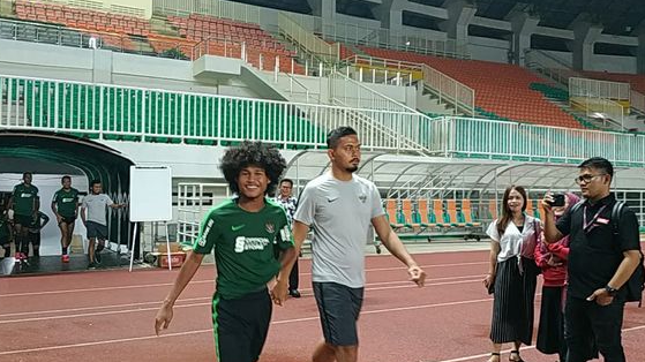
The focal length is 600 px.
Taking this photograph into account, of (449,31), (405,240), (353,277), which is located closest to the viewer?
(353,277)

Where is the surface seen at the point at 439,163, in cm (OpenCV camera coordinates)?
(314, -48, 1648)

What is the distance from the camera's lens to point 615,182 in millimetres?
23618

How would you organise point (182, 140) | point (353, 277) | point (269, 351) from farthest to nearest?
point (182, 140) > point (269, 351) > point (353, 277)

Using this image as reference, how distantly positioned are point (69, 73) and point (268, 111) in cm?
778

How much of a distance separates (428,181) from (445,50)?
21.3m

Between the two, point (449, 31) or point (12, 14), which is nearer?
point (12, 14)

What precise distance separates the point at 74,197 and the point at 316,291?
32.6 feet

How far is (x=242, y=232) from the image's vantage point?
11.6ft

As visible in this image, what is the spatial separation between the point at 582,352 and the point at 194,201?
1094 centimetres

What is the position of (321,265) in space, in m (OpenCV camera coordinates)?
(-0.01, 0.54, 3.84)

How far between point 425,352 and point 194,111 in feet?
33.9

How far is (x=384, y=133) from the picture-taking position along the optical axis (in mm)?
18050

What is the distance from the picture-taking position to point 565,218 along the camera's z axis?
15.3ft

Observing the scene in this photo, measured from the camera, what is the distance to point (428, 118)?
19.1 metres

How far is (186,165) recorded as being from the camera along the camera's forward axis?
47.0 feet

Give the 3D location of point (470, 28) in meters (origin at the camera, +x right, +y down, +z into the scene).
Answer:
(10.17, -10.56, 42.07)

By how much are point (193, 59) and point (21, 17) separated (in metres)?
6.19

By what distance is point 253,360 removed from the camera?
3514 mm

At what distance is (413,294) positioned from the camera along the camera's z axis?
952 centimetres

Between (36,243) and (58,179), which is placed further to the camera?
(58,179)

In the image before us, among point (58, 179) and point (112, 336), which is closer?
point (112, 336)

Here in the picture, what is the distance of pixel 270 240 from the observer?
143 inches
